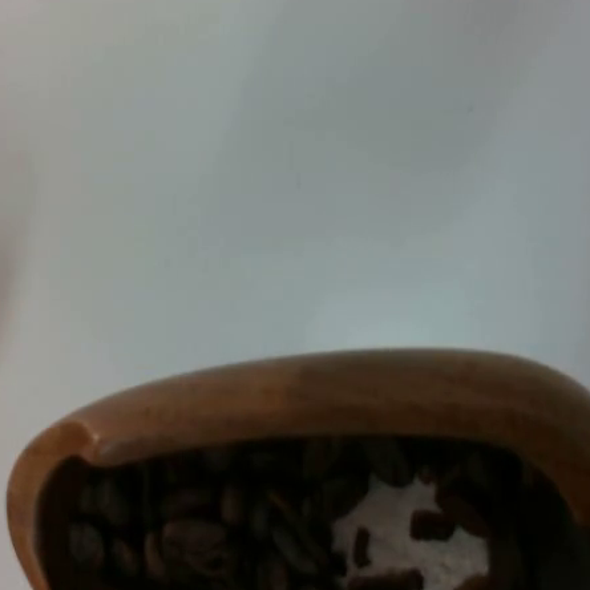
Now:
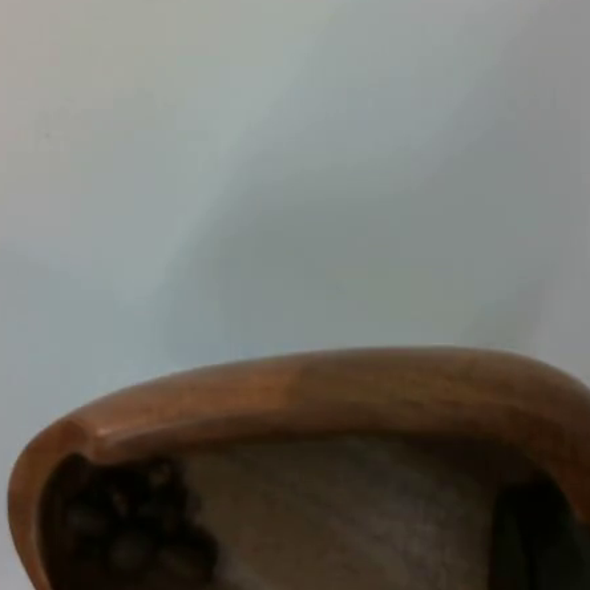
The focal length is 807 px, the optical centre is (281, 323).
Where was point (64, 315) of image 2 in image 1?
[64, 171]
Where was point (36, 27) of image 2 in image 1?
out of view
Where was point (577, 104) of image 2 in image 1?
out of view
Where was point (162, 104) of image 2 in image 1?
[93, 7]
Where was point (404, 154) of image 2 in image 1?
[264, 2]
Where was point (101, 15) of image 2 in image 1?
out of view
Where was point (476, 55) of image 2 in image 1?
out of view
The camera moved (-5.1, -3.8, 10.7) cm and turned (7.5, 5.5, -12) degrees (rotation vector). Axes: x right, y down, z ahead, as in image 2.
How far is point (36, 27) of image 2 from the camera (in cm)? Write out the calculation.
Same point in image 1: out of view, so can't triangulate
Estimated depth ≈ 24.0 cm
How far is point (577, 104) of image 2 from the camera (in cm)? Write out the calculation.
Same point in image 1: out of view, so can't triangulate
Estimated depth ≈ 22.8 cm
